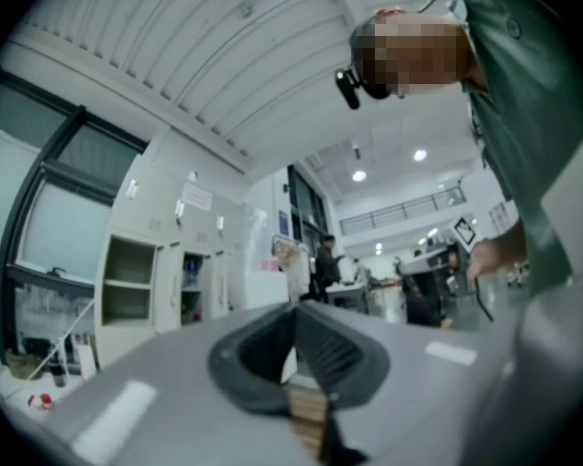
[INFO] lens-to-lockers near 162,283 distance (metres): 0.55
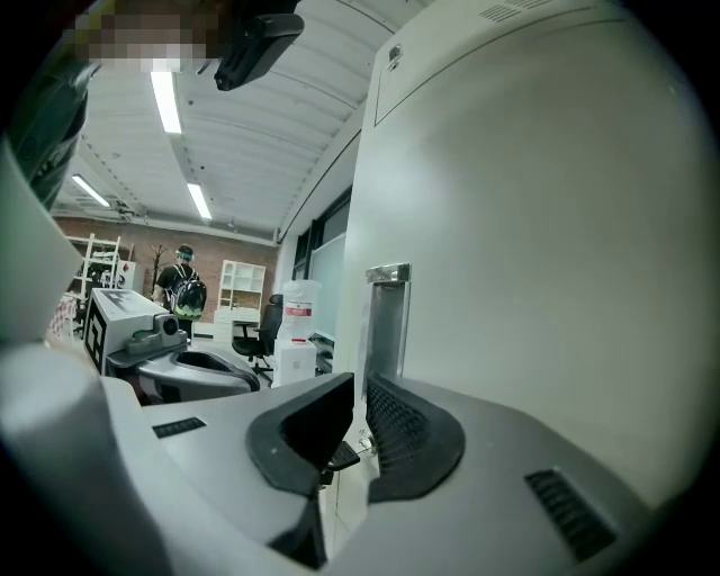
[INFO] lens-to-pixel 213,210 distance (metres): 2.78
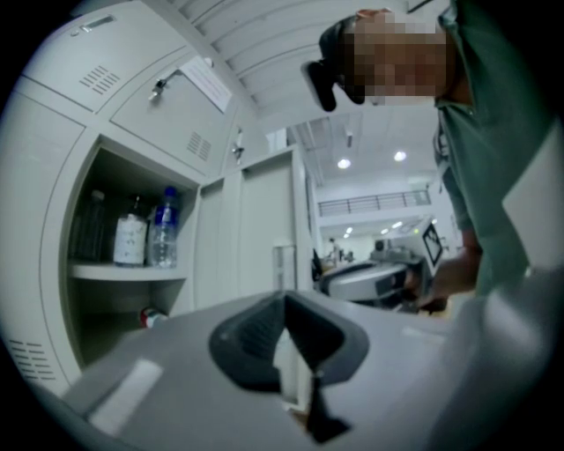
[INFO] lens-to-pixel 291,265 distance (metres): 0.16
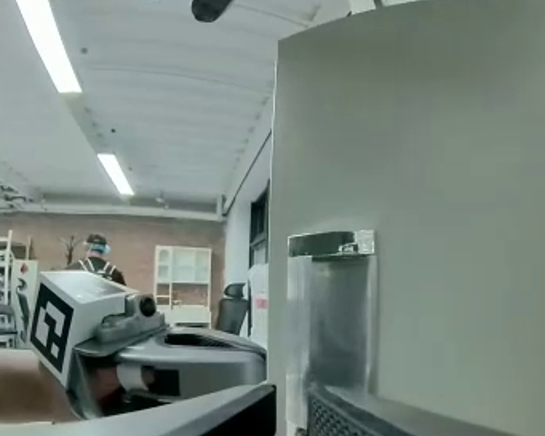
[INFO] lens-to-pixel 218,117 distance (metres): 2.50
